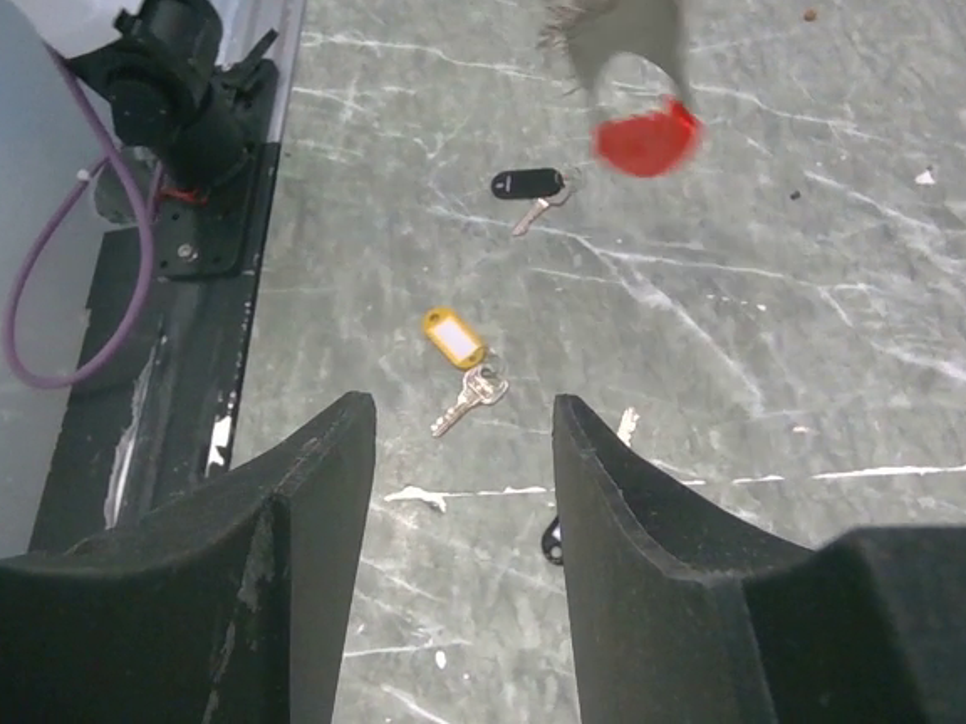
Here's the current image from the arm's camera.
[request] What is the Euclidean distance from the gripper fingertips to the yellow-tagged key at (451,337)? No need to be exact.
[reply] About 30 centimetres straight-line.
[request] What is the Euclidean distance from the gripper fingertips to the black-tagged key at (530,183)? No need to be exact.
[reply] About 36 centimetres straight-line.
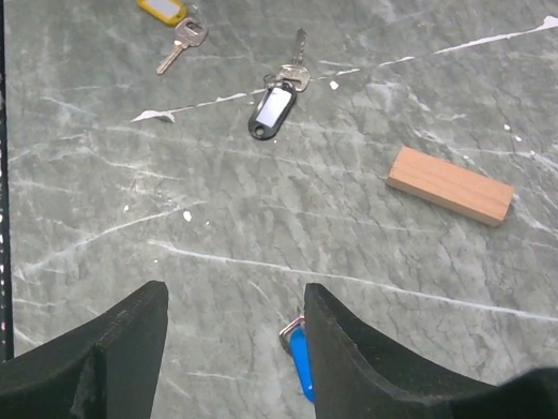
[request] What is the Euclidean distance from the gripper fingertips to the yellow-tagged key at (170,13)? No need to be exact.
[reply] About 30 centimetres straight-line.
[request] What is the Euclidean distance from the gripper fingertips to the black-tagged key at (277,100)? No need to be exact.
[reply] About 22 centimetres straight-line.
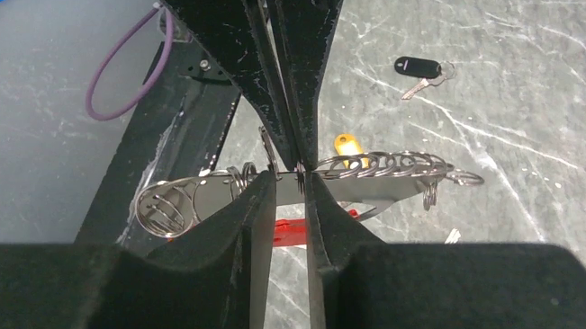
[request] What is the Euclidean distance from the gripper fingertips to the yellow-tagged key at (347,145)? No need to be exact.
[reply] About 25 centimetres straight-line.
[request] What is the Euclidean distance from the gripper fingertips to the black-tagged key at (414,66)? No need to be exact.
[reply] About 31 centimetres straight-line.
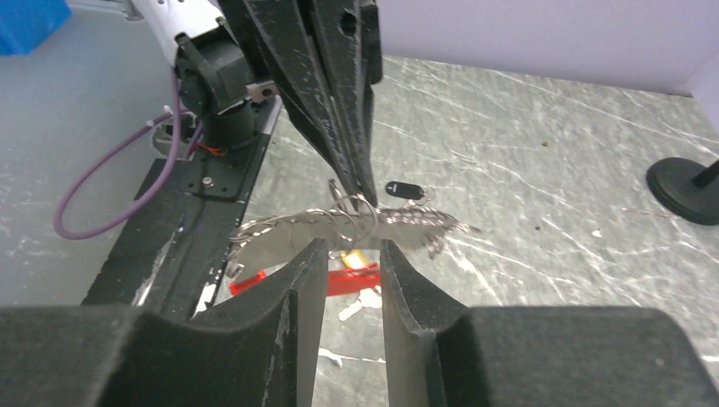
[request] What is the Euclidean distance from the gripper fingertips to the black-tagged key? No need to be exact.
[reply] About 33 centimetres straight-line.
